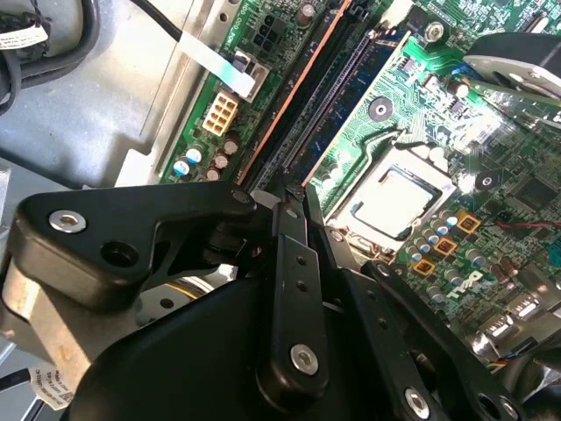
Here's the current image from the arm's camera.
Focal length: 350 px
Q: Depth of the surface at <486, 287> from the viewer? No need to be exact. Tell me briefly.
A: Roughly 230 mm from the viewpoint.
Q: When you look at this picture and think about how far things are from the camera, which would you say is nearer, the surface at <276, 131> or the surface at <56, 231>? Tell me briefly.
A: Closer: the surface at <56, 231>
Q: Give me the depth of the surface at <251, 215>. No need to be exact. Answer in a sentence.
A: The camera is 111 mm from the surface at <251, 215>.
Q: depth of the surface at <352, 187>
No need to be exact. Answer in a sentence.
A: It's roughly 189 mm from the lens.
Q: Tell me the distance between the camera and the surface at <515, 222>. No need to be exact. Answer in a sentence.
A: Its depth is about 204 mm.
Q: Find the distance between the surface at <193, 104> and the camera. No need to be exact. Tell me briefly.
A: 180 mm or so.
